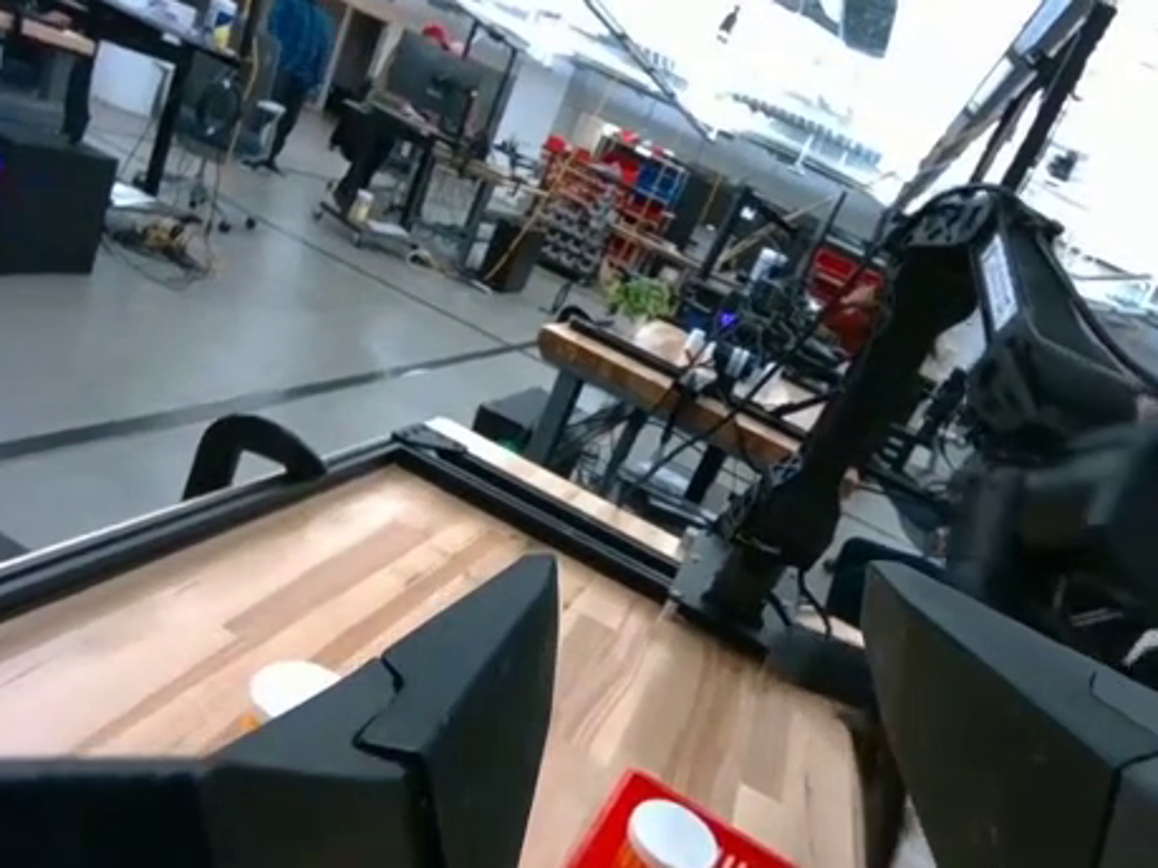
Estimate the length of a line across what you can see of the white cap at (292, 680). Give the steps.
True size ≈ 3.8 cm
Endpoints: (252, 701), (322, 666)
Apparent size = √((322 − 252)² + (701 − 666)²) = 78 px
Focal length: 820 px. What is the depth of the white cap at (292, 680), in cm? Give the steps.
Depth = focal length × true size / apparent size = 820 × 3.8 / 78 = 39.9 cm
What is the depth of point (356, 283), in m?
5.046
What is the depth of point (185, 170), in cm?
470.1
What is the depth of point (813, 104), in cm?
478.1
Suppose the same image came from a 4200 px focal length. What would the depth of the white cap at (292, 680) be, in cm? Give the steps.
Depth = focal length × true size / apparent size = 4200 × 3.8 / 78 = 204.6 cm
